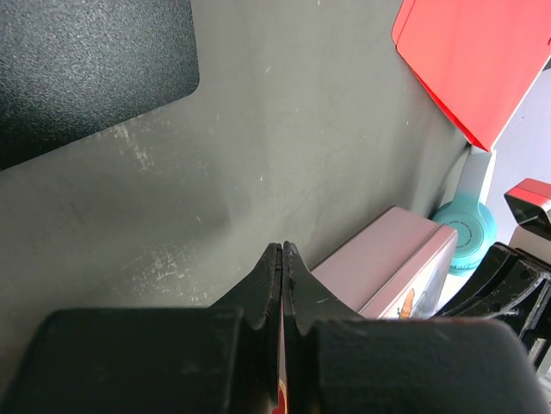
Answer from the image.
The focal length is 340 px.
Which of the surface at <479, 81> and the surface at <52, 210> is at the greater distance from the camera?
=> The surface at <479, 81> is the more distant one.
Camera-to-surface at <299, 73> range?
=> About 150 mm from the camera.
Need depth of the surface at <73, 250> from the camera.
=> Depth: 105 mm.
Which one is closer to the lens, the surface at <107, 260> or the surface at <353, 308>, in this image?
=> The surface at <107, 260> is the nearer one.
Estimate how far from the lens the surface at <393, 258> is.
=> Roughly 251 mm.
